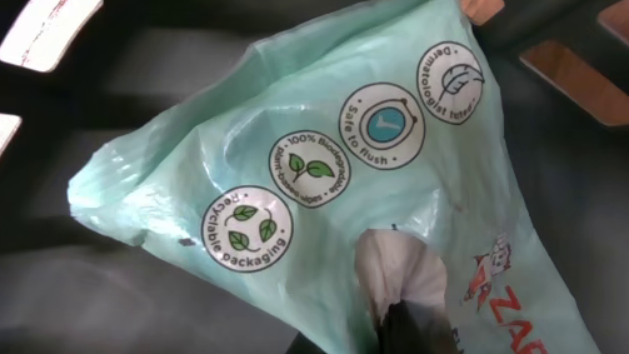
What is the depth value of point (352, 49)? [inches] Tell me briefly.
Around 3.4 inches.
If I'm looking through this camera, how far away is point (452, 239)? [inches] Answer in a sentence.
Point (452, 239) sits about 3.3 inches away.
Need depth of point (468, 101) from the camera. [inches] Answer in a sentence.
Point (468, 101) sits about 3.3 inches away.
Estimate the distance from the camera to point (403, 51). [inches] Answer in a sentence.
I'd say 3.3 inches.
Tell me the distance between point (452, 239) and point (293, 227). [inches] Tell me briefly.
About 1.3 inches.
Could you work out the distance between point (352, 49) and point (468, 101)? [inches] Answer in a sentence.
I'd say 1.1 inches.
